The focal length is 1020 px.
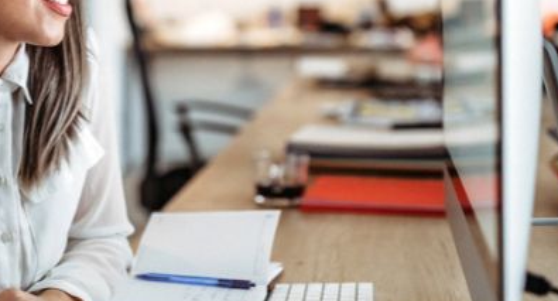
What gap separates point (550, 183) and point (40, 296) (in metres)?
1.02

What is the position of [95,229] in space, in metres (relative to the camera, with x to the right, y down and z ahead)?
(-0.23, 0.10, 1.25)

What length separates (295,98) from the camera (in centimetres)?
327

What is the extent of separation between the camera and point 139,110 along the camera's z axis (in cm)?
574

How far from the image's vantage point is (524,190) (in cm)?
67

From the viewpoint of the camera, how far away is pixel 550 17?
15.4ft

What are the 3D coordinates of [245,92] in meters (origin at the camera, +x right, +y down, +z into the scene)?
(-0.19, -0.32, 5.65)

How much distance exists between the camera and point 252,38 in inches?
225

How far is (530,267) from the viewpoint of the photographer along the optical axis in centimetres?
125

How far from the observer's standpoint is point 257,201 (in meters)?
1.67

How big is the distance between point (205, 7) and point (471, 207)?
5.41 meters

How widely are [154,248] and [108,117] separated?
0.66 ft

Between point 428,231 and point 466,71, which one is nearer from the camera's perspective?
point 466,71

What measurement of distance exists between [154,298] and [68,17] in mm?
353

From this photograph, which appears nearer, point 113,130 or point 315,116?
point 113,130

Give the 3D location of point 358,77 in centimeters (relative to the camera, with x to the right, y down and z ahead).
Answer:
(27, -25, 356)

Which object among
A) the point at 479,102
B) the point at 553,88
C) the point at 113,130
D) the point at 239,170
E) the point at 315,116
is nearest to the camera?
the point at 479,102

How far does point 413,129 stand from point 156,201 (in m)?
0.87

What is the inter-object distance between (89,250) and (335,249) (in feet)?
1.16

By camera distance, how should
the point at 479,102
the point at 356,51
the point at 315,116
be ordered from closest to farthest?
the point at 479,102
the point at 315,116
the point at 356,51

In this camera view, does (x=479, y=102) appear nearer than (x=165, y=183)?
Yes

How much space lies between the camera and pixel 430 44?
4308 mm

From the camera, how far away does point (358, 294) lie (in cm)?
114
